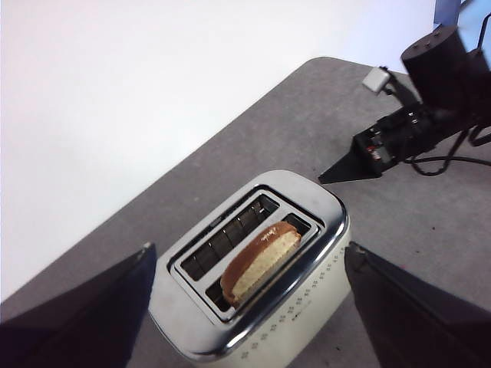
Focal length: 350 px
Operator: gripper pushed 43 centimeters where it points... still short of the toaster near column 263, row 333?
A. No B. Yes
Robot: A
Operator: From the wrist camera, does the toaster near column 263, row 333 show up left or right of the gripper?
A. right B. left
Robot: A
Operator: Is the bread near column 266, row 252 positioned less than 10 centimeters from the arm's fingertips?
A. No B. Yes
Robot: A
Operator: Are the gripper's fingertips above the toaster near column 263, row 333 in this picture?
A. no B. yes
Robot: B
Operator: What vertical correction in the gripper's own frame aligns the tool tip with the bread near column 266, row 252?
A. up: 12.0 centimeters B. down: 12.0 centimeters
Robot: B
